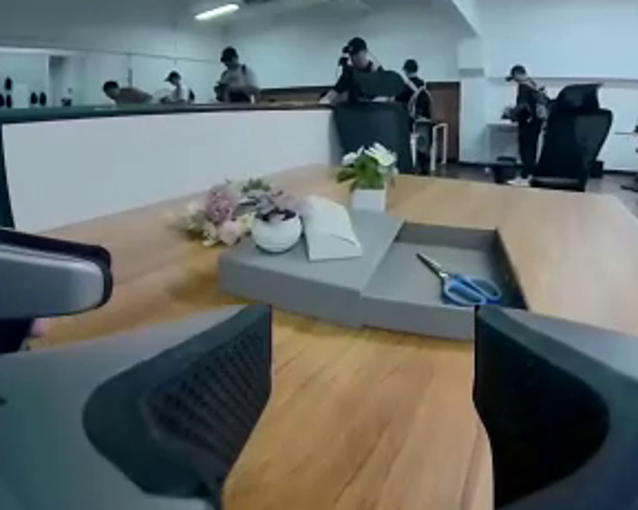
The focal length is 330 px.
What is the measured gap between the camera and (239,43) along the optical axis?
18.186 feet

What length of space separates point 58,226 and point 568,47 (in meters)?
5.28

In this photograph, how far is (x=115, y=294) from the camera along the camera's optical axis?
1.345 feet

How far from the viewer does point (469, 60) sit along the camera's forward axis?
390.9 centimetres

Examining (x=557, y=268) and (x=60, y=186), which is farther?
(x=60, y=186)

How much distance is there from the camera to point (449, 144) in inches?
183.42

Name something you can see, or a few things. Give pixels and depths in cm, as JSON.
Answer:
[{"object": "scissors", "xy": [464, 288], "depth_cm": 38.8}]

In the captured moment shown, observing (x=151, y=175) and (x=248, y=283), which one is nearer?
(x=248, y=283)

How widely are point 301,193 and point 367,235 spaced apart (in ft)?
1.33

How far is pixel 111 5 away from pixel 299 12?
3.33 m

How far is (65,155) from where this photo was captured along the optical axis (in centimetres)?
54.7

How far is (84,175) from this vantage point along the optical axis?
0.59m

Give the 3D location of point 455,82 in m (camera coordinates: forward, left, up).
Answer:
(4.235, -2.044, 2.491)

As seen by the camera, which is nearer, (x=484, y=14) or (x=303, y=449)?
(x=303, y=449)

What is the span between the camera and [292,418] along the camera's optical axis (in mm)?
263

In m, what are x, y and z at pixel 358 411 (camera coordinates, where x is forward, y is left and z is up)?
(0.265, -0.028, -0.123)

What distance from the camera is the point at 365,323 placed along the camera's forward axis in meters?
0.35

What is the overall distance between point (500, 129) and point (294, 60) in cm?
366.5
